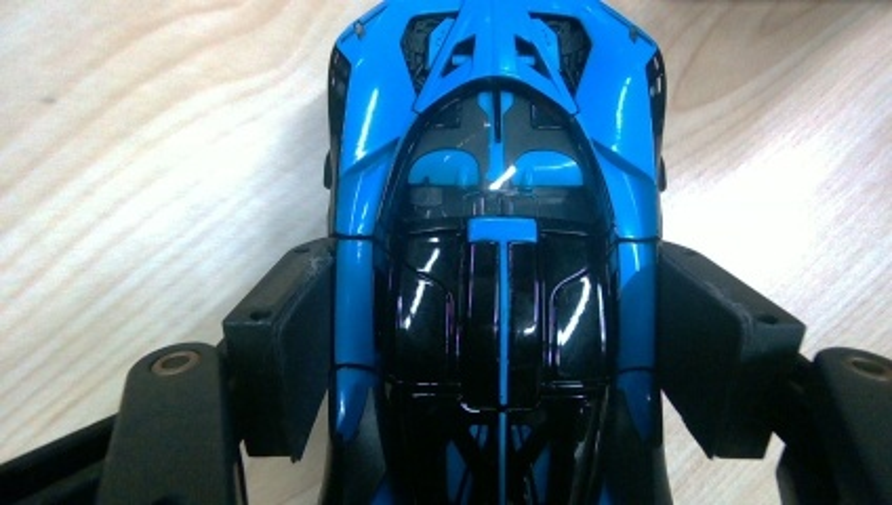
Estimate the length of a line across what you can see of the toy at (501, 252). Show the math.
Physical size ≈ 7.0 cm
Endpoints: (293, 252), (659, 252)
Size in the image = 659 - 293 = 366 px
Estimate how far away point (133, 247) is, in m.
0.138
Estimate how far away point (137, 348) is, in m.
0.135
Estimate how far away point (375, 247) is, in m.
0.086
